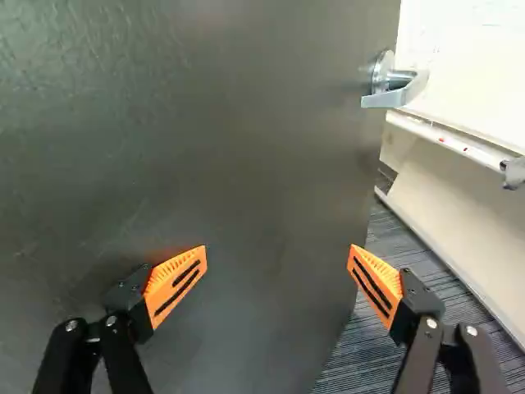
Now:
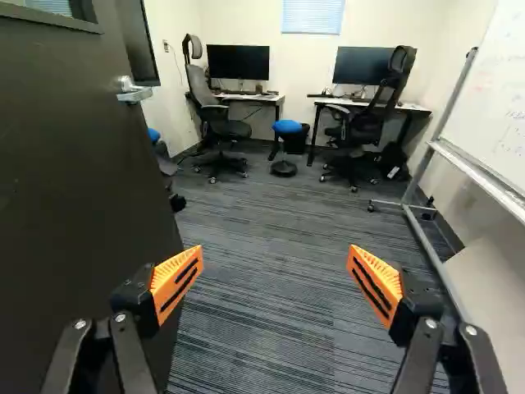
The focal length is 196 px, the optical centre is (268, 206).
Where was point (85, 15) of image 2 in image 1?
out of view
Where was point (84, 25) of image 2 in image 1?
out of view
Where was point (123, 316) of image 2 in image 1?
on the gripper
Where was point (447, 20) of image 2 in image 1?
out of view
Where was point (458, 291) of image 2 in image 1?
[404, 211]
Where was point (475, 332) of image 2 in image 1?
on the gripper
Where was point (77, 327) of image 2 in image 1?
on the gripper
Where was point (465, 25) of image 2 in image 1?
out of view
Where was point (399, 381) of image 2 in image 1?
on the gripper
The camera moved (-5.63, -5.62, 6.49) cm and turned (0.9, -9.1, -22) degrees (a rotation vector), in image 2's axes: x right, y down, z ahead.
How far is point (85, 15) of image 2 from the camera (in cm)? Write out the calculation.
Match in image 1: out of view, so can't triangulate
Estimated depth ≈ 46.9 cm
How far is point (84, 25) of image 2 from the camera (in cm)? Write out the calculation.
Match in image 1: out of view, so can't triangulate
Estimated depth ≈ 42.6 cm
